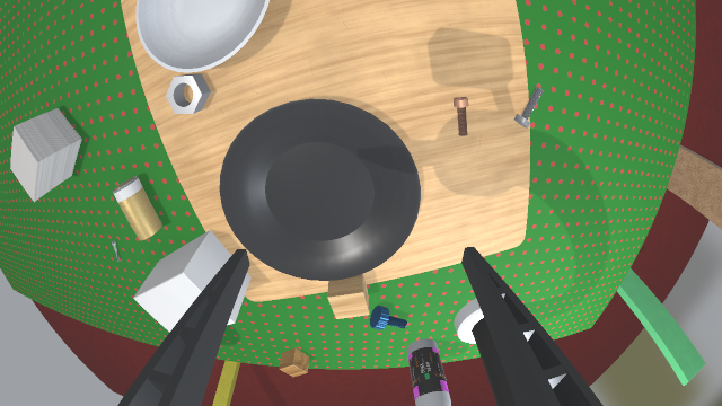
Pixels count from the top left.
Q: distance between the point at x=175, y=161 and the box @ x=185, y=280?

112 mm.

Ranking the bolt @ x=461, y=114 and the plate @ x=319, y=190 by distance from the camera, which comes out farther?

The plate.

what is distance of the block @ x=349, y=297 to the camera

270 mm.

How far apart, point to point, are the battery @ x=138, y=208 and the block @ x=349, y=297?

234 mm.

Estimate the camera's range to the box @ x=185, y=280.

213 mm.

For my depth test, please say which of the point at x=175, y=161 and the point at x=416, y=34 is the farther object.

The point at x=175, y=161.

